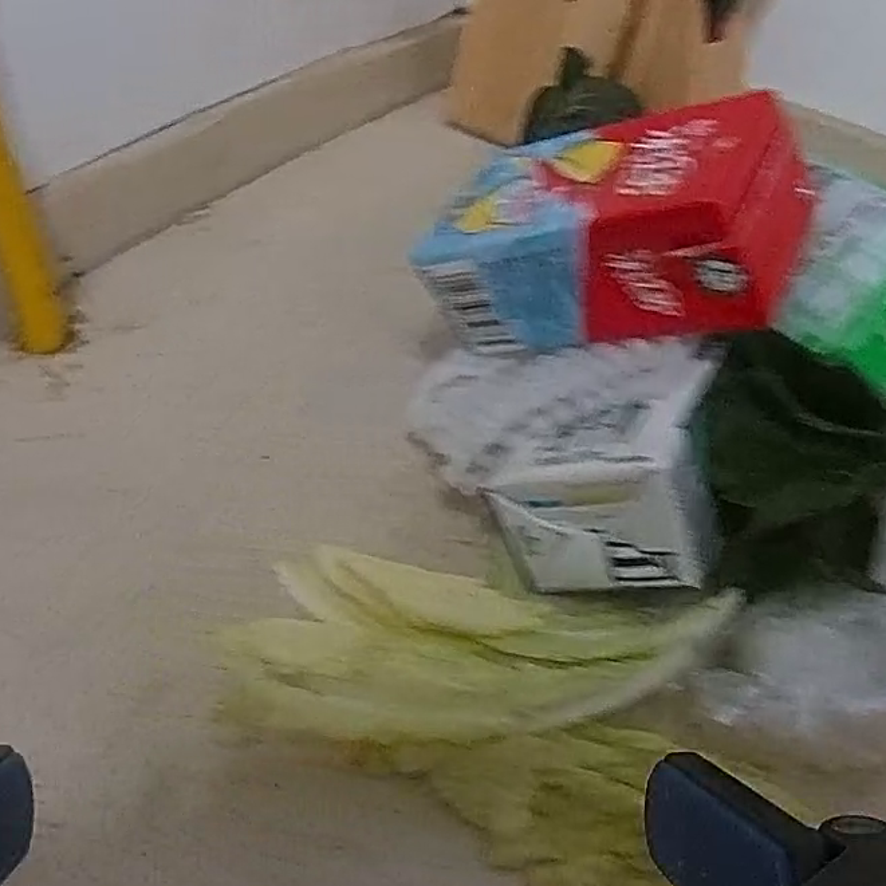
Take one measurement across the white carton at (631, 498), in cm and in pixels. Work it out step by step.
True span ≈ 5.2 cm
Endpoints: (590, 411), (672, 586)
Apparent span = √((672 - 590)² + (586 - 411)²) = 193 px
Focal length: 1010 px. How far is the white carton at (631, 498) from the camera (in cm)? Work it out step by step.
Distance = focal length × true span / apparent span = 1010 × 5.2 / 193 = 27.2 cm
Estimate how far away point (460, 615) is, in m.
0.242
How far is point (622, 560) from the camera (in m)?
0.261
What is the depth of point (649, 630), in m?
0.249
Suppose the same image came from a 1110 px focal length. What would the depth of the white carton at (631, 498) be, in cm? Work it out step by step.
Distance = focal length × true span / apparent span = 1110 × 5.2 / 193 = 29.9 cm
